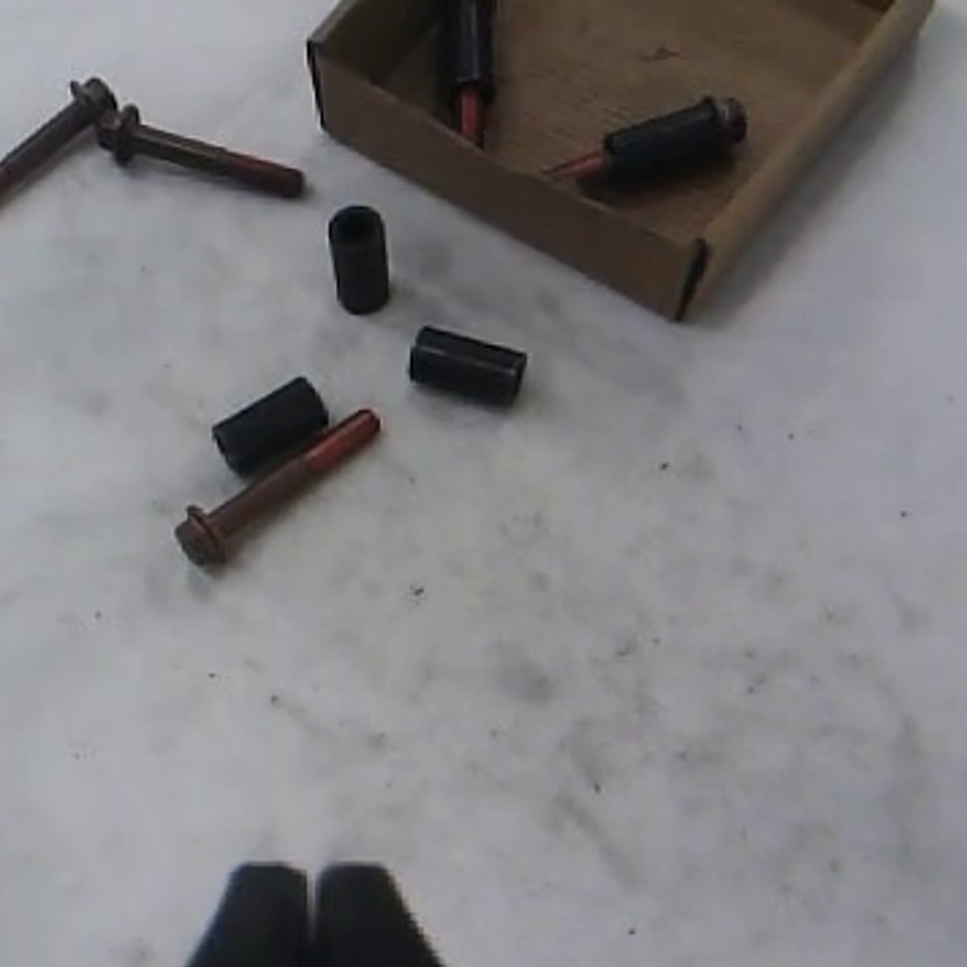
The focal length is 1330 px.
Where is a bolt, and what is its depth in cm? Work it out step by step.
Pixel: (281, 487)
Endpoints: (182, 551), (377, 437)
Apparent span = √((377 - 182)² + (551 - 437)²) = 226 px
True span ≈ 7.3 cm
Depth = focal length × true span / apparent span = 1330 × 7.3 / 226 = 43.0 cm
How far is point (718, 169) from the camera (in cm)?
44.7
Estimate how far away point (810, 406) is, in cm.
41.0
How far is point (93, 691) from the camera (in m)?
0.397
